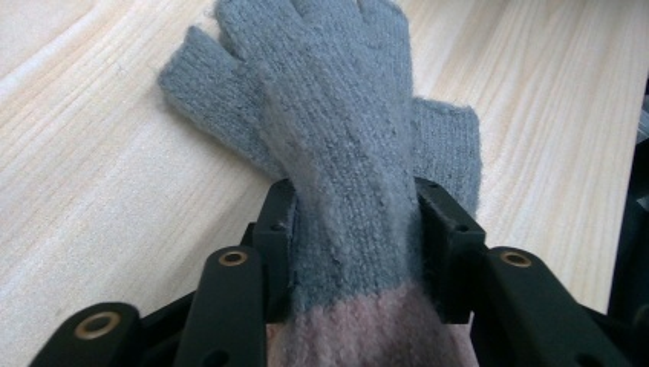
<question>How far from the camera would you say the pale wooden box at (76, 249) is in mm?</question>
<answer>I don't see any pale wooden box in this image.</answer>
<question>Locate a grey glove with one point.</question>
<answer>(345, 138)</answer>
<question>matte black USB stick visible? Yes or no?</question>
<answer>no</answer>
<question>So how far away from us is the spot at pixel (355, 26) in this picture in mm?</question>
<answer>101 millimeters</answer>
